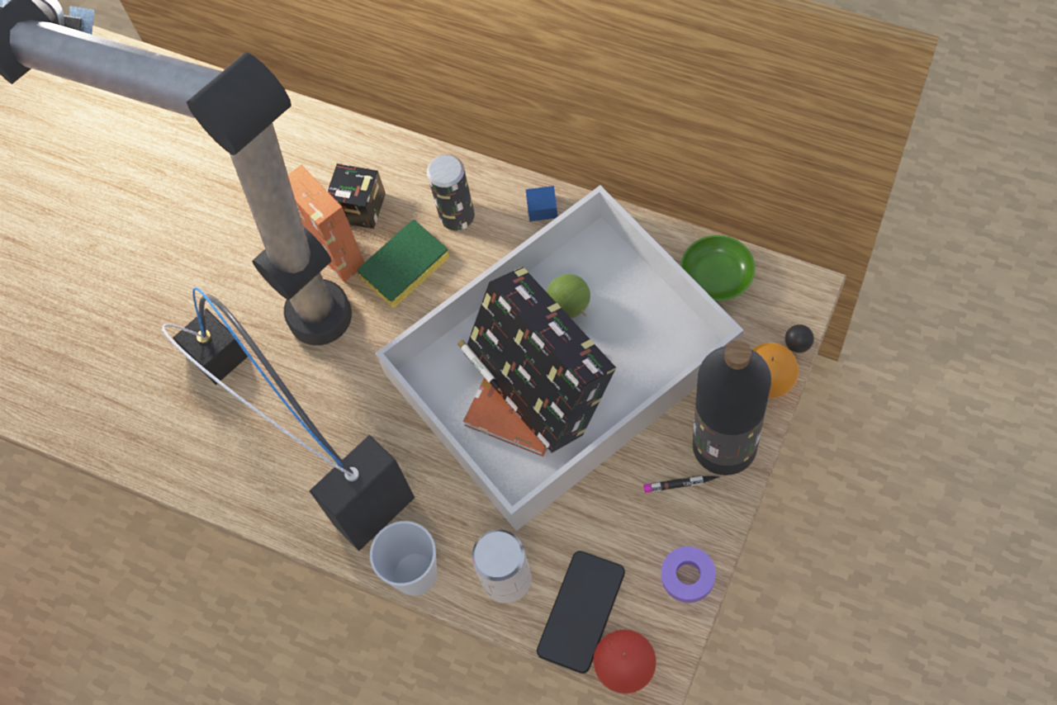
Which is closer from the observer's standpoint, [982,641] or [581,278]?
[581,278]

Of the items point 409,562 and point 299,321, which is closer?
point 409,562

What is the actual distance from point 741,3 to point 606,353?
53.8 cm

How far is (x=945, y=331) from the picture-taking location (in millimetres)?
2875

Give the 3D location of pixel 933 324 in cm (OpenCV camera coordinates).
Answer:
(84.7, -6.0, 288.4)

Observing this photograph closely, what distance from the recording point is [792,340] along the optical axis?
1887 millimetres

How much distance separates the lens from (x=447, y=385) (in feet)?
6.347

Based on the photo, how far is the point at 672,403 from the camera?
1886 mm

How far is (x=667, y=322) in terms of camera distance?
194.7cm

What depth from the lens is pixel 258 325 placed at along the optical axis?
2.000m

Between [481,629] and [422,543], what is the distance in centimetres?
13.5

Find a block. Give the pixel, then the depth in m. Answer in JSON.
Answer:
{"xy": [541, 203], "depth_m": 2.010}

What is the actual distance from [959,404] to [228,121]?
188.8cm

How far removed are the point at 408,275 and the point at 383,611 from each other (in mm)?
979

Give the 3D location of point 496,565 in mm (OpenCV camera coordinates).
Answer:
(-39, 263, 1702)

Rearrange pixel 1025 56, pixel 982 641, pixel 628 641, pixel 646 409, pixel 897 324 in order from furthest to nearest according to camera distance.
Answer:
pixel 1025 56
pixel 897 324
pixel 982 641
pixel 646 409
pixel 628 641

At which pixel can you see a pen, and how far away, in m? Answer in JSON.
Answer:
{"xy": [478, 363], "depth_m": 1.891}

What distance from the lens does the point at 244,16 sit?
2.604 metres

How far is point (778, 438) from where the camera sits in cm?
186.7
